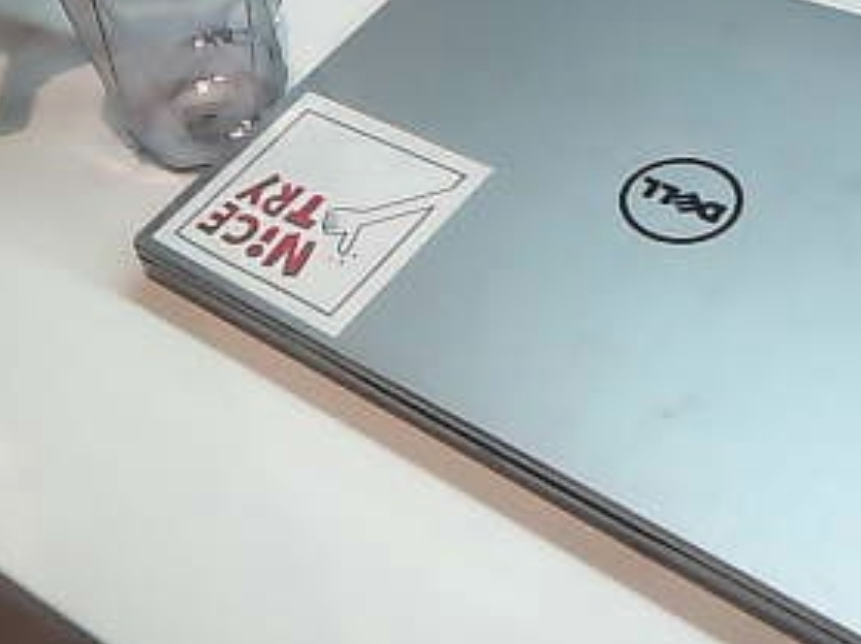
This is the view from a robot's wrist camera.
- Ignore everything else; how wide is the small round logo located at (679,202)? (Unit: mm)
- 39 millimeters.
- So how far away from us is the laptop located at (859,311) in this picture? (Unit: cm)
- 43.2 centimeters.
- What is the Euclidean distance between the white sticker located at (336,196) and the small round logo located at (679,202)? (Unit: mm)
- 121 millimeters.
